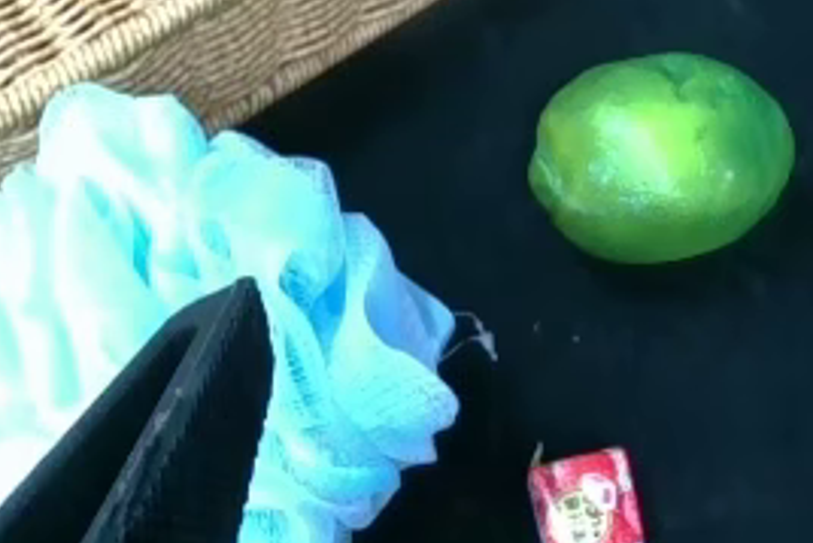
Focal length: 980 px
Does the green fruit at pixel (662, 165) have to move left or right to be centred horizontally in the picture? Left
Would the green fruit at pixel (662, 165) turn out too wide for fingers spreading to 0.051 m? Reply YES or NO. YES
